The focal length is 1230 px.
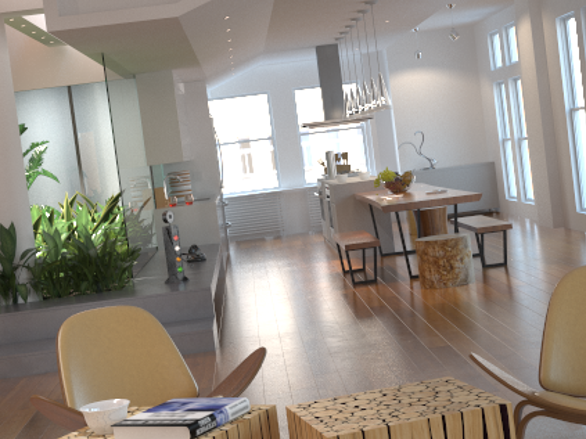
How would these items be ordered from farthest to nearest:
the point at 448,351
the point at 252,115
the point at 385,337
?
1. the point at 252,115
2. the point at 385,337
3. the point at 448,351

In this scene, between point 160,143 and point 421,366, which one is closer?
point 421,366

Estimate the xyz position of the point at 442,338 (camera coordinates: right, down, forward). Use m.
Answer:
(0.94, 0.75, 7.67)

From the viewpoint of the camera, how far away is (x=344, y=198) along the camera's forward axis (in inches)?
531

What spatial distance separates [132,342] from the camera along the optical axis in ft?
16.8

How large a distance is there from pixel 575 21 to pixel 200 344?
618 centimetres

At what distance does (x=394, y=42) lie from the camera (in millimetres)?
16569

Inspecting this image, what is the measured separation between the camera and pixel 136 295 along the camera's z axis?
29.4ft

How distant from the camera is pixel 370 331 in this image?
8.30m

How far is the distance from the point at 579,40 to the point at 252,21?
3.56m

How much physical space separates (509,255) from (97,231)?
4060 millimetres

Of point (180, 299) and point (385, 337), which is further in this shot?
point (180, 299)

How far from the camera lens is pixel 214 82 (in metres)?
16.7

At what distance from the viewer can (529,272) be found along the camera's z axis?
34.1 feet

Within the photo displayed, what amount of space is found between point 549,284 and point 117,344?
5.15 m

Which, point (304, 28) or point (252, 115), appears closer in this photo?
point (304, 28)

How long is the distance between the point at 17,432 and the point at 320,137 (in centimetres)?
1231

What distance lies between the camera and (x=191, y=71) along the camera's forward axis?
13.7 meters

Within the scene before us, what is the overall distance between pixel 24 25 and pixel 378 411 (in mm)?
8598

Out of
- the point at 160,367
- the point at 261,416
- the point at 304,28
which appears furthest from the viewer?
the point at 304,28

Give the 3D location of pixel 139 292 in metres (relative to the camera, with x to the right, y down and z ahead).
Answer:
(-1.13, 0.54, 9.12)

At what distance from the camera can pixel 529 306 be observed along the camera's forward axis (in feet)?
27.9

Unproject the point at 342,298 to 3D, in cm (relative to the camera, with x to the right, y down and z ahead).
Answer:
(42, 66, 1021)
